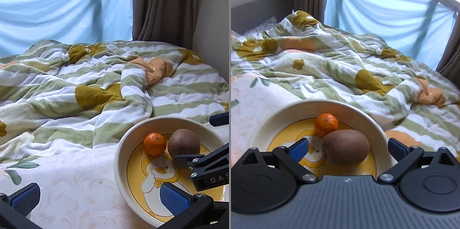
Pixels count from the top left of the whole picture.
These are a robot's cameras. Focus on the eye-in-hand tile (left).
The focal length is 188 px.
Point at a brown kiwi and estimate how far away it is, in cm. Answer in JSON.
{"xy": [184, 142], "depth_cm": 24.9}
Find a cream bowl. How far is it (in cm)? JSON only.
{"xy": [121, 147], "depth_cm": 26.0}
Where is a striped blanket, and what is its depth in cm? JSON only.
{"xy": [49, 102], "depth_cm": 62.7}
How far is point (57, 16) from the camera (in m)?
1.067
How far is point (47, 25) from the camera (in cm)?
109.8
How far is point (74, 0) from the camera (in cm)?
100.9
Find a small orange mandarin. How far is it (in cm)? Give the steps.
Pixel: (154, 144)
Opposite edges: (143, 141), (166, 147)
Apparent span = sqrt((166 - 143)^2 + (147 - 141)^2) = 24 px
Real span ≈ 3.6 cm
Distance from the camera = focal length * real span / apparent span = 188 * 3.6 / 24 = 28.2 cm
